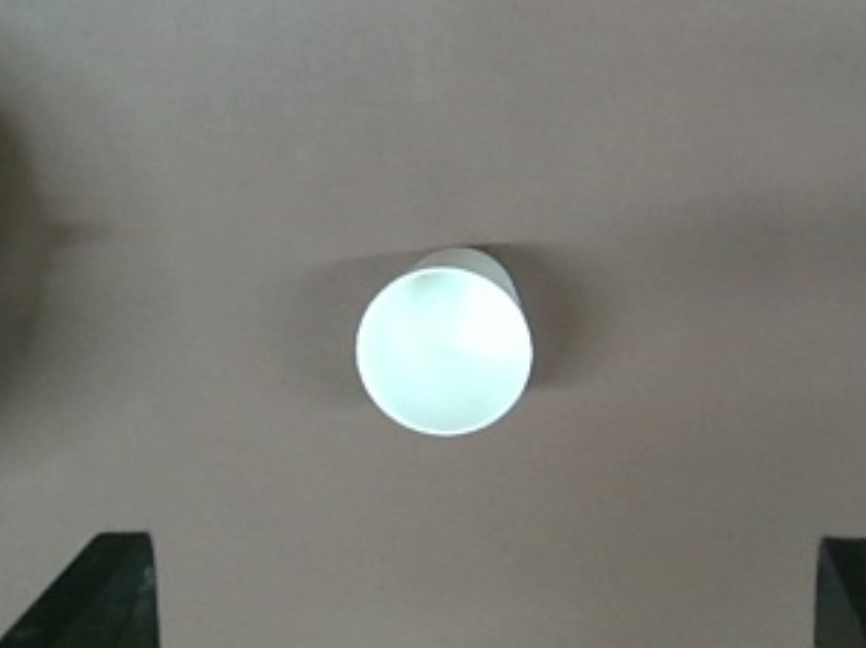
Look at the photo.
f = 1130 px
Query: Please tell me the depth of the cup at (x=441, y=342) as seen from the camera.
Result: 49.2 cm
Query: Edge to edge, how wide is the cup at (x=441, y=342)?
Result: 7.8 cm
